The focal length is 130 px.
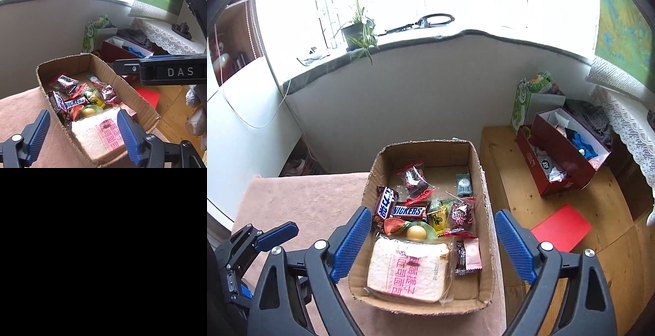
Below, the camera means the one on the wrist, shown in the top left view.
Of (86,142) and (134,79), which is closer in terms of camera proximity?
(86,142)

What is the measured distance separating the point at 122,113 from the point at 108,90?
0.637 ft

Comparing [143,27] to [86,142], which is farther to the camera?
[143,27]

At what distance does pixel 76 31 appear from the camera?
0.779 m

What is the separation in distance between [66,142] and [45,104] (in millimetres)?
104

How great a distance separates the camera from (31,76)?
0.746 metres

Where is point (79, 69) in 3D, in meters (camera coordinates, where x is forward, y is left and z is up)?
(0.374, 0.069, 0.042)

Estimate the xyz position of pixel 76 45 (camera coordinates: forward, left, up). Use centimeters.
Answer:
(85.9, 18.1, 26.6)

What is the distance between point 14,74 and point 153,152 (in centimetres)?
80.3

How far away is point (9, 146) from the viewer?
5.8 cm

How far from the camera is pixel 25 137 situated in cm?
7.1

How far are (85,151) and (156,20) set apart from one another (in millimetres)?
1484

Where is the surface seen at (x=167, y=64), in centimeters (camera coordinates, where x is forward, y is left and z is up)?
(9.7, -5.2, 1.5)

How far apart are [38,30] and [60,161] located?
2.117ft

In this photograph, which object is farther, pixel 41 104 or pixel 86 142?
pixel 41 104

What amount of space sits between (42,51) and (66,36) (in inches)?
6.97

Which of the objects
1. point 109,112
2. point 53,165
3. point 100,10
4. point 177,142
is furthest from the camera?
point 100,10

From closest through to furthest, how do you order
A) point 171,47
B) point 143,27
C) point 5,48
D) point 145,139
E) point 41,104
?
point 145,139 < point 41,104 < point 5,48 < point 171,47 < point 143,27

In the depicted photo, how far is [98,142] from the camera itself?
0.671ft

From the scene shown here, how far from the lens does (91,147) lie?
0.198 meters

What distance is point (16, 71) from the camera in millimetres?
642

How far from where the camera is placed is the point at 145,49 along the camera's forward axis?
838 millimetres

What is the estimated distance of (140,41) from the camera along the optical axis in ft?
3.130
